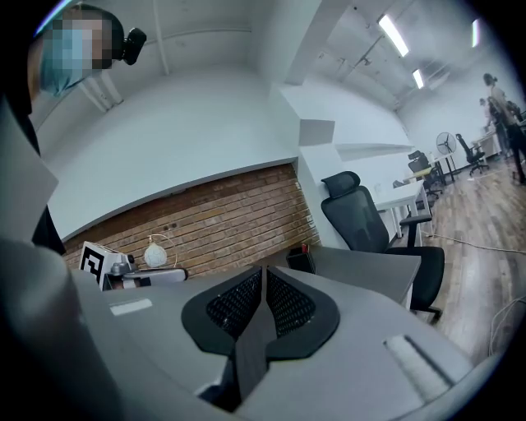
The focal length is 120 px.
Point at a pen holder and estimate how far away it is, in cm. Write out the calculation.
Position in the image: (298, 261)
Edge pixels: (287, 256), (313, 262)
Apparent size = sqrt((313 - 287)**2 + (262 - 256)**2) = 27 px
Real size ~ 9.9 cm
Distance = focal length * real size / apparent size = 120 * 9.9 / 27 = 44.0 cm
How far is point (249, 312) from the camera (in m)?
0.077
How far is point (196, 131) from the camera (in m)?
0.802
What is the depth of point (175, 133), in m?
0.760
